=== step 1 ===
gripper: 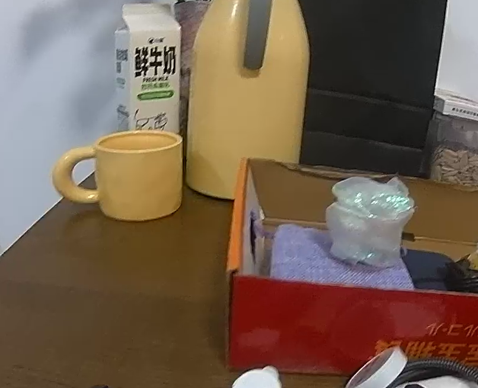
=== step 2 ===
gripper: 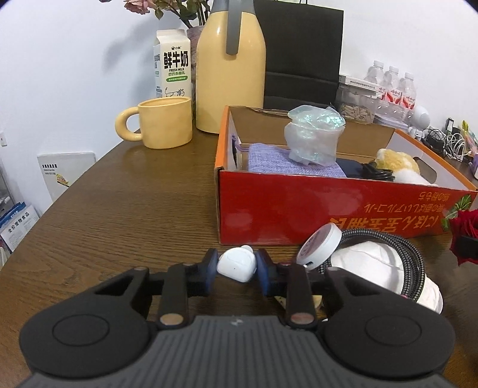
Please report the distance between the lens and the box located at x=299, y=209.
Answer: Approximately 161 mm.
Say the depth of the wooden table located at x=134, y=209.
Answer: Approximately 224 mm.
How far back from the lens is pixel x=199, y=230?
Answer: Approximately 202 mm.
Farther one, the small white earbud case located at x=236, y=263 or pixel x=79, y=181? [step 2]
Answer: Pixel x=79, y=181.
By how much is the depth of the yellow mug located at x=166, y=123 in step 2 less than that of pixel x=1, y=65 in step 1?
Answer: 423 mm.
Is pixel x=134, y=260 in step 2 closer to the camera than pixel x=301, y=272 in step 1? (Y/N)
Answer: Y.
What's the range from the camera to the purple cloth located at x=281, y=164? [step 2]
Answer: Approximately 211 mm.
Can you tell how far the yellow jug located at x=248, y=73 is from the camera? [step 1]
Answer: Approximately 469 mm.
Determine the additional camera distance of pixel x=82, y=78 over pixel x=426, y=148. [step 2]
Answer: Approximately 314 mm.
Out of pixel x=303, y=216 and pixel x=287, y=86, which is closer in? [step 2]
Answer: Pixel x=303, y=216.
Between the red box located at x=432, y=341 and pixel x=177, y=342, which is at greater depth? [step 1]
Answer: Pixel x=177, y=342.
